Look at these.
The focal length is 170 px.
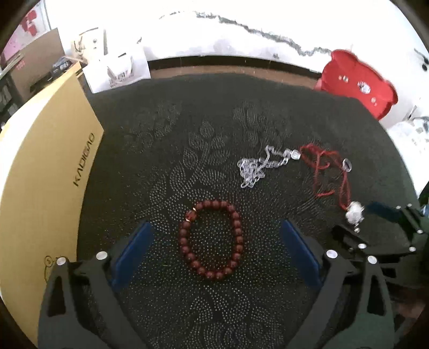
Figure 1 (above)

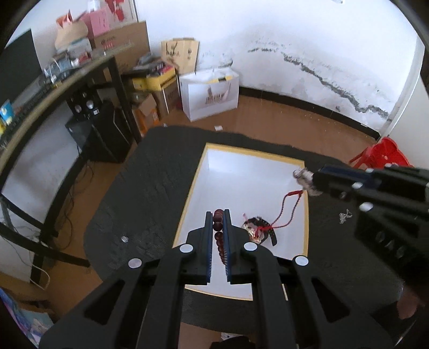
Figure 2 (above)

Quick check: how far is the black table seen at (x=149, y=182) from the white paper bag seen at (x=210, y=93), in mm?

It comes to 923 mm.

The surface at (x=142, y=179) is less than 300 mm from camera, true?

no

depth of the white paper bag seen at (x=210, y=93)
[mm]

Looks like 1117 mm.

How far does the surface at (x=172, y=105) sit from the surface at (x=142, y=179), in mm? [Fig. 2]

Roughly 1112 mm in a straight line.

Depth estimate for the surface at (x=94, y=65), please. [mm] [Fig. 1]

I'd say 703 mm.

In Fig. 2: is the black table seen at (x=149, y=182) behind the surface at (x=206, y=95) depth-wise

no

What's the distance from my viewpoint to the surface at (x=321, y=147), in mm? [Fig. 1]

Maybe 198 mm.

